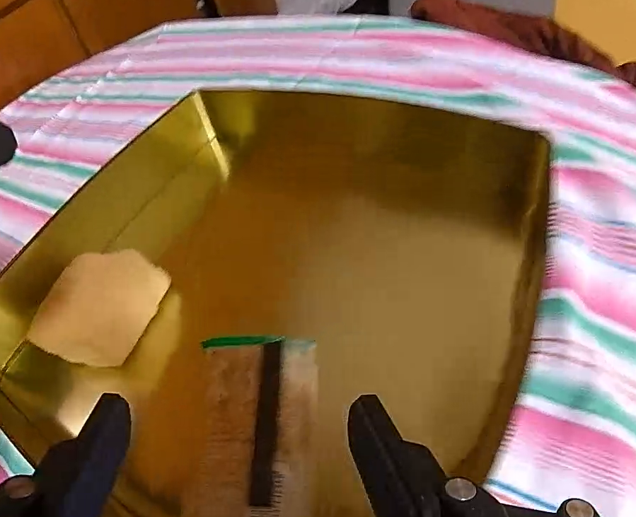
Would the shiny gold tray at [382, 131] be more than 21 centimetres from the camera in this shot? Yes.
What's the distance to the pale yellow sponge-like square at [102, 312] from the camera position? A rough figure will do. Maybe 21 centimetres.
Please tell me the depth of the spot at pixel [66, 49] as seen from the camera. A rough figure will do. The camera is 70 centimetres from the spot at pixel [66, 49].
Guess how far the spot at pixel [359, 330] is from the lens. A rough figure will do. It's 22 centimetres away.
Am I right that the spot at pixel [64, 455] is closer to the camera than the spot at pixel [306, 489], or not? Yes.
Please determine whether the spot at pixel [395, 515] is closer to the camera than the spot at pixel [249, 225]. Yes.
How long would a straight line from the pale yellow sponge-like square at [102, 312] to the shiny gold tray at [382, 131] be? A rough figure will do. Somewhere around 21 centimetres.
